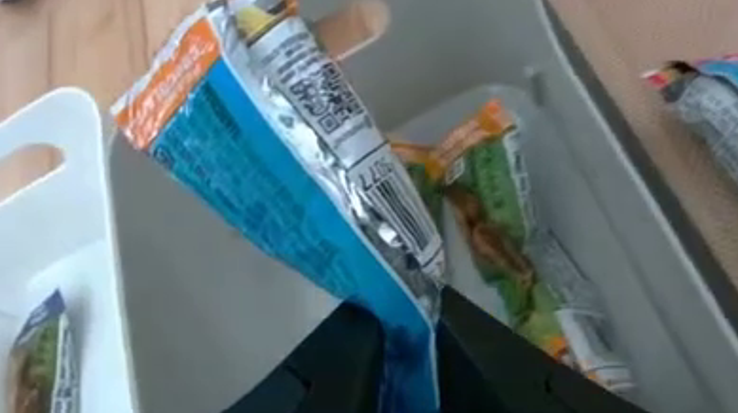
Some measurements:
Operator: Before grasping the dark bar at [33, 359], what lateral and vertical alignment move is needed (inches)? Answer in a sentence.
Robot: In the wrist camera view, aligning the jaws with the dark bar at [33, 359] takes a move of 5.9 in to the left and 3.8 in down.
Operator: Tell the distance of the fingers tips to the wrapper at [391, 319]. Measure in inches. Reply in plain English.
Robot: Straight-line range from the fingertips to the wrapper at [391, 319]: 0.8 in.
